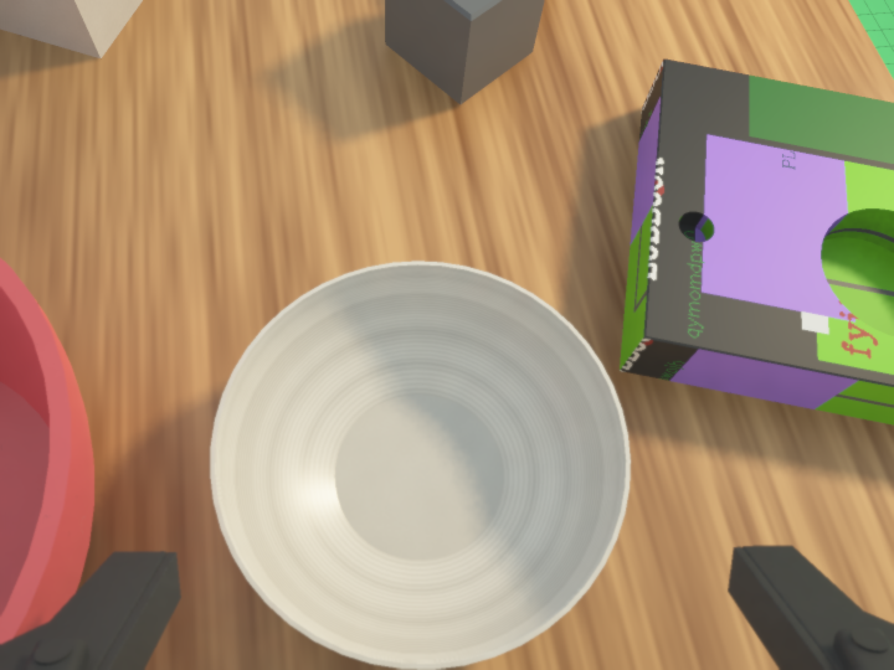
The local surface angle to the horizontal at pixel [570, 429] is 43°.
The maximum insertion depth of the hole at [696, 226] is 0.006 m.
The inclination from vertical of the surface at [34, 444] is 90°.
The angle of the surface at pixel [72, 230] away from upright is 90°.
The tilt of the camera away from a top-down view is 26°.
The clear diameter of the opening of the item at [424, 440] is 0.092 m.
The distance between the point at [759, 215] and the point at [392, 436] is 0.121 m.
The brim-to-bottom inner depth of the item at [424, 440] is 0.028 m.
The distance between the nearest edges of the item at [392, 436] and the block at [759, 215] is 0.019 m.
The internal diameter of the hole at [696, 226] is 0.010 m.
